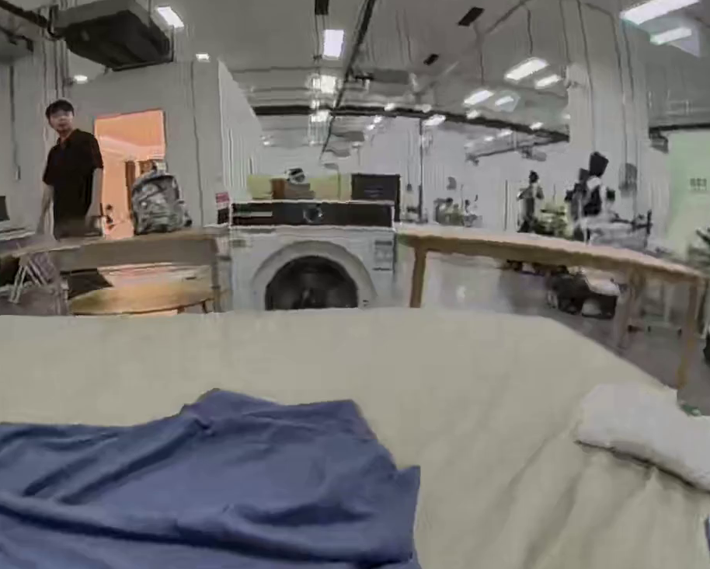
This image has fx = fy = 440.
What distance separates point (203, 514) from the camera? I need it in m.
0.324 meters

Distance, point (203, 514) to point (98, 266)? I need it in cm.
161.9 centimeters

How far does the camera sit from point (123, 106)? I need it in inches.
229.9 inches

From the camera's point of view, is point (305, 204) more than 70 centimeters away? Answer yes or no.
yes

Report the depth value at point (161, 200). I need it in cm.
172.8 centimeters

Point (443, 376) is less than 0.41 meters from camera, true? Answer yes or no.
no

